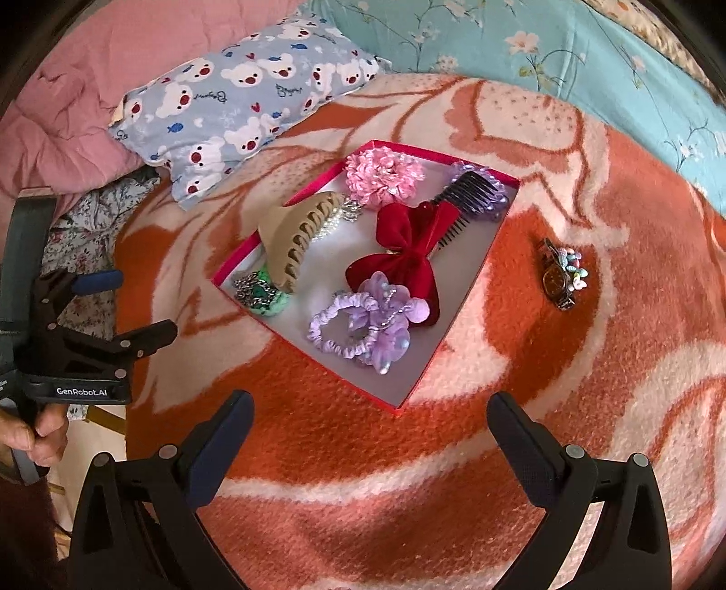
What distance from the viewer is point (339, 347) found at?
8.05 inches

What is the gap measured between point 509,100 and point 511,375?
1.548ft

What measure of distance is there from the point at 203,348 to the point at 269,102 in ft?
1.41

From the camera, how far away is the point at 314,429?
0.621 ft

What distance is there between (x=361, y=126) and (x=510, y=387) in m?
0.46

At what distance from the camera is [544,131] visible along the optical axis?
1.074 ft

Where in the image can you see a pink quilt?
(68, 91)

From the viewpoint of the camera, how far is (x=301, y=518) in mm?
163

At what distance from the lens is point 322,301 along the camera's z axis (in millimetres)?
241

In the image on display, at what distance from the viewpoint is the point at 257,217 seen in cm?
32.0

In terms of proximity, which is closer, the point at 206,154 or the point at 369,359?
the point at 369,359

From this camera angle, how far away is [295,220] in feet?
0.82

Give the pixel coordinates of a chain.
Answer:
(261, 292)

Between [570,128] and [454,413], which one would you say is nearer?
[454,413]

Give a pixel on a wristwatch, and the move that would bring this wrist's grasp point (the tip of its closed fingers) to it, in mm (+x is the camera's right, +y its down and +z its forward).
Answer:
(560,282), offset (181, -65, 91)

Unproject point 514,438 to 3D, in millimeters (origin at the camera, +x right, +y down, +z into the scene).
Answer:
(50, 43, 79)

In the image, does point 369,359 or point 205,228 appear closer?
point 369,359

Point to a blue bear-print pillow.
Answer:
[245, 105]

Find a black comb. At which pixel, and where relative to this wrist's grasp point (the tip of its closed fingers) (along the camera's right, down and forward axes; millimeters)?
(467, 194), offset (100, -156, 126)

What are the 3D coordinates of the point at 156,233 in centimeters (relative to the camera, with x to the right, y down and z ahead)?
(-35.9, -13.3, 36.0)

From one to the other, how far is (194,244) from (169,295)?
76 millimetres

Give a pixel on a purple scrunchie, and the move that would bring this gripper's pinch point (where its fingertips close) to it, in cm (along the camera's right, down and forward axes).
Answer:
(363, 327), offset (-0.5, -2.5, 7.2)

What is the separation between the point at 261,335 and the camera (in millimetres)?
235
